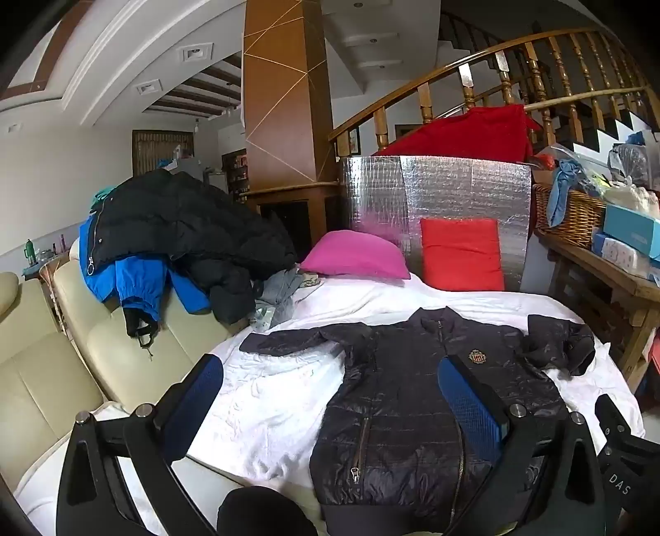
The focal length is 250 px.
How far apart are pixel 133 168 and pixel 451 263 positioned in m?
4.735

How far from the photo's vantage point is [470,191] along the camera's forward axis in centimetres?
107.5

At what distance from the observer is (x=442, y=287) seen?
1.045m

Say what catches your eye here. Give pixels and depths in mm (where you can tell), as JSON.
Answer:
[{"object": "cream sofa", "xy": [50, 371]}, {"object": "dark quilted zip jacket", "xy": [413, 404], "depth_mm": 434}, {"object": "white sheet", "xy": [268, 404], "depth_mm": 508}]

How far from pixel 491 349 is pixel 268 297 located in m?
0.710

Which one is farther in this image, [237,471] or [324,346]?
[324,346]

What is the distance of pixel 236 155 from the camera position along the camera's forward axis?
14.672 feet

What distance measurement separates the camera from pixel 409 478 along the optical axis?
0.293 metres

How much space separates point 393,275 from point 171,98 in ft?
14.755

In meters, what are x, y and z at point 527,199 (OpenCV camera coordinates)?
(1.012, -0.425, 0.942)

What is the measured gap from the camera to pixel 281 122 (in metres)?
1.071

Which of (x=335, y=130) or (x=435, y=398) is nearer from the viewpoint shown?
(x=435, y=398)

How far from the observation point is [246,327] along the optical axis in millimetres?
844

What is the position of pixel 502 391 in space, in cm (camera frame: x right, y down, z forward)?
(37.4, 23.3, 41.3)

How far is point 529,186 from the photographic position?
0.907 meters

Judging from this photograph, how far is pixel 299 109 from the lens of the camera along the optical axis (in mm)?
1023

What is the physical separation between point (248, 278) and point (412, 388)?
23.12 inches

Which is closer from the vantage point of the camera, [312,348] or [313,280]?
[312,348]
